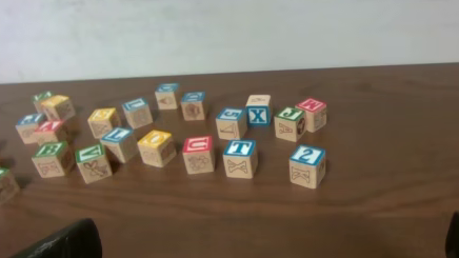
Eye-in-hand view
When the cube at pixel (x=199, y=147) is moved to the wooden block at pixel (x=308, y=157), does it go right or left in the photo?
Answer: Right
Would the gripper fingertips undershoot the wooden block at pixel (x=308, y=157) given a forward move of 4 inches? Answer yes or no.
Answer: Yes
